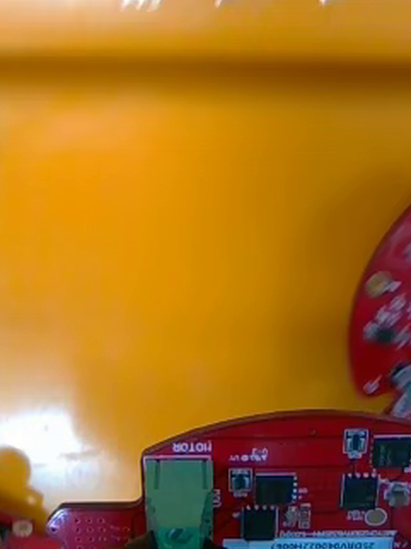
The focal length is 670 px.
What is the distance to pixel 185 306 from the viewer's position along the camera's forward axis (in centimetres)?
18.7

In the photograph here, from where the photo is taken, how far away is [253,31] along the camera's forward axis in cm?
15.8

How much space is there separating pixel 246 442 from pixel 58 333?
0.089 m

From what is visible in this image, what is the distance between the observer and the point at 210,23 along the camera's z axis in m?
0.157

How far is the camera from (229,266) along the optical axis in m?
0.182

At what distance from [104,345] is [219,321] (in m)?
0.033

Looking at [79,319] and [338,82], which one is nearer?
[338,82]

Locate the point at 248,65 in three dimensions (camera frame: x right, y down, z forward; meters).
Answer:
(0.010, -0.051, 0.162)

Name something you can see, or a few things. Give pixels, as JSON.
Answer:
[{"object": "round red circuit board", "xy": [321, 529]}]

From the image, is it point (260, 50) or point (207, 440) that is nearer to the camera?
point (207, 440)

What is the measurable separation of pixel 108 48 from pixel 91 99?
1.3 cm

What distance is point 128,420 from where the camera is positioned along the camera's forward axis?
0.201 metres

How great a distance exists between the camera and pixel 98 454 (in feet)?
0.676

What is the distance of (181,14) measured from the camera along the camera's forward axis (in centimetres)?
15.6

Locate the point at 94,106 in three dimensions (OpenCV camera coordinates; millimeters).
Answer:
(-28, -42, 164)

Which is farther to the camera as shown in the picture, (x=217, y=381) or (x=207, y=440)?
(x=217, y=381)

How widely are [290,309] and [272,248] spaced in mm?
19

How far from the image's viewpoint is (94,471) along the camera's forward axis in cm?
20.9
